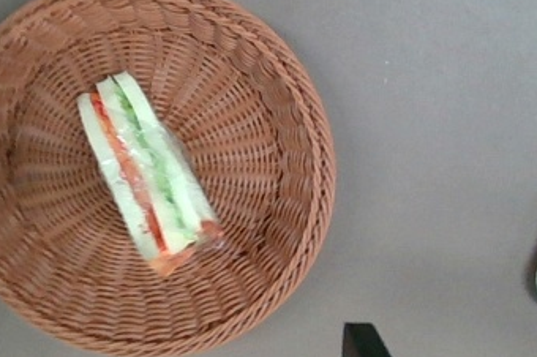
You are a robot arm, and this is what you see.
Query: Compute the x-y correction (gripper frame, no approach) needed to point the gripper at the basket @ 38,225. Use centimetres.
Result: 13.1 to the left and 8.0 down
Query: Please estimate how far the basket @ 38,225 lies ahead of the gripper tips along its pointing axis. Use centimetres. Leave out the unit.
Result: 33.8
